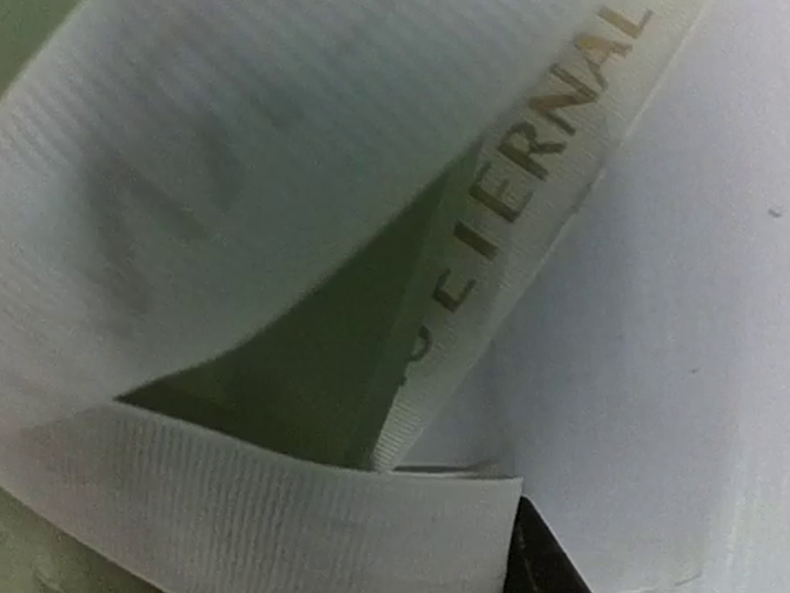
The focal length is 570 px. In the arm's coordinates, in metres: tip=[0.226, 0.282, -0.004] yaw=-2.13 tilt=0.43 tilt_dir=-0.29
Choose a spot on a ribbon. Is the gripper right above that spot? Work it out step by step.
Ribbon: pixel (249, 169)
Spot straight below the gripper: (447, 521)
Error right in the picture ≈ -0.032 m
Error up in the picture ≈ 0.063 m
Picture right, in the arm's axes = (cos(yaw), sin(yaw)) = (cos(-2.13), sin(-2.13)) = (-0.531, -0.848)
Picture up, in the arm's axes = (-sin(yaw), cos(yaw)) = (0.848, -0.531)
Move = error right × picture right + error up × picture up = -0.032 × (-0.531, -0.848) + 0.063 × (0.848, -0.531) = (0.070, -0.006) m
New position = tip + move = (0.226, 0.282) + (0.070, -0.006) = (0.296, 0.276) m
Distance to move = √(0.070² + (-0.006)²) = 0.070 m
Lined up (within 0.02 m)? 0.070 ≥ 0.02, so no
